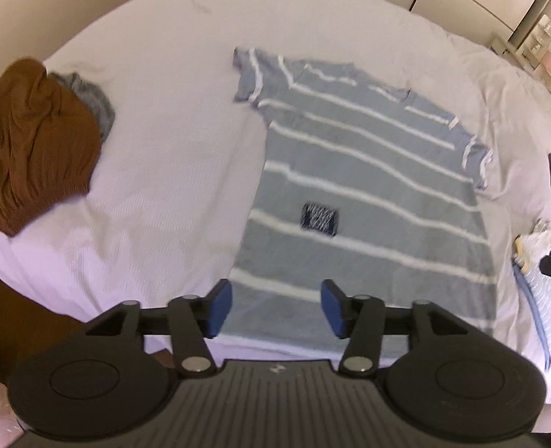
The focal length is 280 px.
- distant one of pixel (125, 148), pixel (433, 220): pixel (433, 220)
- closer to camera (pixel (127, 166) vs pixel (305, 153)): pixel (127, 166)
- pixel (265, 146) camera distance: 38 centimeters
